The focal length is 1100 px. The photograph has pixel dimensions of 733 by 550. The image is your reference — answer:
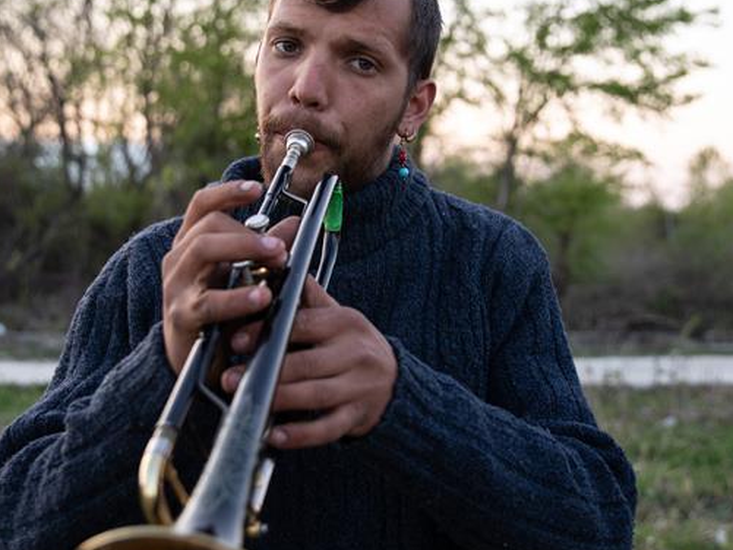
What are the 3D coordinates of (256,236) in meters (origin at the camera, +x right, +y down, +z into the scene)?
(-0.15, -0.05, 1.48)

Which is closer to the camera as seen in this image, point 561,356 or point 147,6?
point 561,356

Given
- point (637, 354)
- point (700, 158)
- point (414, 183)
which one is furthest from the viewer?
point (700, 158)

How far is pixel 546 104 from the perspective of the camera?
21.6 metres

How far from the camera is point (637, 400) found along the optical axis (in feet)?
34.5

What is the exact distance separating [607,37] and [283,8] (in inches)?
797

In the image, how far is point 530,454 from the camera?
5.73ft

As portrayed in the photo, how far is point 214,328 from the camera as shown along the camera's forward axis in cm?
153

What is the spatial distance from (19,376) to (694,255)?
1661cm

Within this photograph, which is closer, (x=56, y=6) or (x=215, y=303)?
(x=215, y=303)

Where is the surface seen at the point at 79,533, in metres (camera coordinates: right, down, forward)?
(-0.44, 0.39, 1.67)

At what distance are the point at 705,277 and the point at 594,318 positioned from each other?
3969mm

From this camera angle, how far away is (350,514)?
1.92 m

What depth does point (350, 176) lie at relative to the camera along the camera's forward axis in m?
2.02

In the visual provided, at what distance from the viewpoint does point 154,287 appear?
6.43ft

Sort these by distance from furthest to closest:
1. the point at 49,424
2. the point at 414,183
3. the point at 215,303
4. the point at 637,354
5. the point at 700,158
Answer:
the point at 700,158 → the point at 637,354 → the point at 414,183 → the point at 49,424 → the point at 215,303

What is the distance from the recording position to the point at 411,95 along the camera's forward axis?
6.97 feet

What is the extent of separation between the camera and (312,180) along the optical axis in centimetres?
192

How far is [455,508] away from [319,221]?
481 millimetres

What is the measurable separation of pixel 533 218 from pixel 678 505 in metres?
16.5

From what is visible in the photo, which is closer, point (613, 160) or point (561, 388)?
point (561, 388)

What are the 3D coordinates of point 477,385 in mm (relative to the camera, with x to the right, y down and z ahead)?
(202, 201, 2024)

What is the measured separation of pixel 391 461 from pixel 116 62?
1847 centimetres
